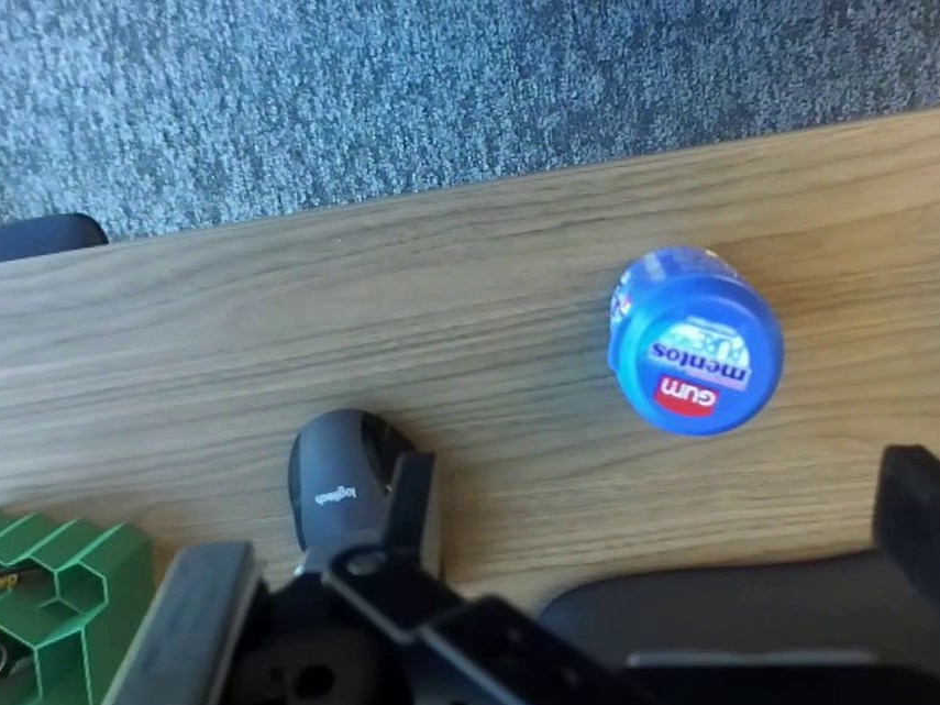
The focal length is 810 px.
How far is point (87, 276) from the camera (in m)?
0.390
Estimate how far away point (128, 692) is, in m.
0.089
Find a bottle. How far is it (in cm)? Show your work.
Location: (695, 328)
Edges: (610, 340), (782, 340)
Size in the image = 782 - 610 = 172 px
Real size ~ 5.5 cm
Distance from the camera = focal length * real size / size in the image = 810 * 5.5 / 172 = 25.9 cm
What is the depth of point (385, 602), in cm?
10.6
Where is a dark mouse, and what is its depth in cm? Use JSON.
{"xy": [347, 447], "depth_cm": 37.0}
